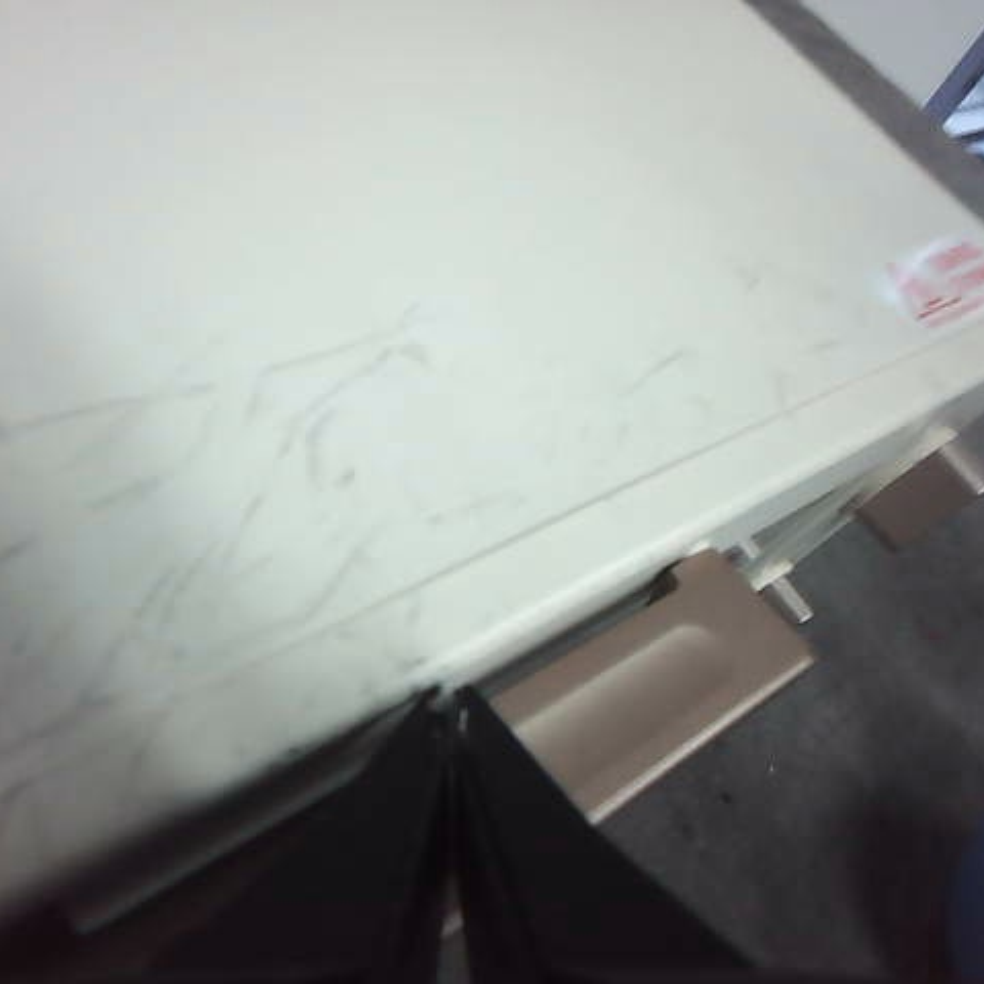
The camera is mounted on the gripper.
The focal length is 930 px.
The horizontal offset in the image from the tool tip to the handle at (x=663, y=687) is 34 millimetres right.
